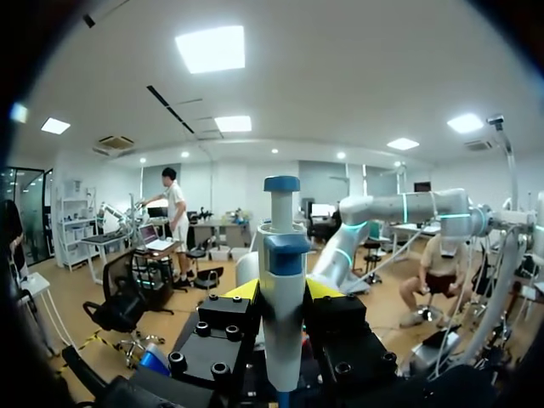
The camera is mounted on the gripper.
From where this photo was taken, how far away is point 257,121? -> 290.7 centimeters.
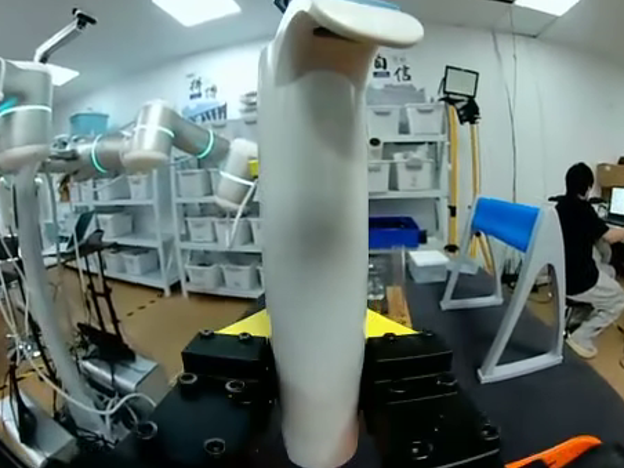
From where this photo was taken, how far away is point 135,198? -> 252.1 centimeters.
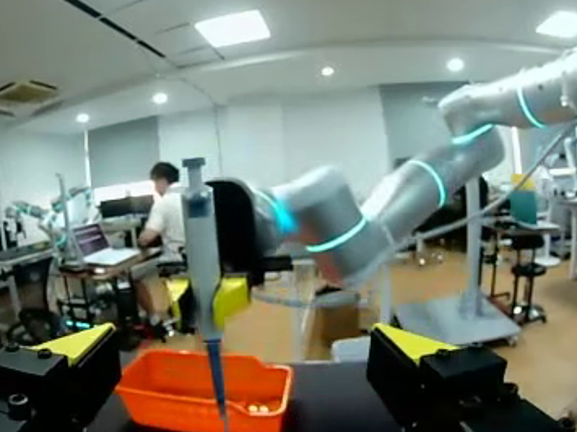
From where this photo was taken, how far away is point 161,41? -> 287.2 centimeters.
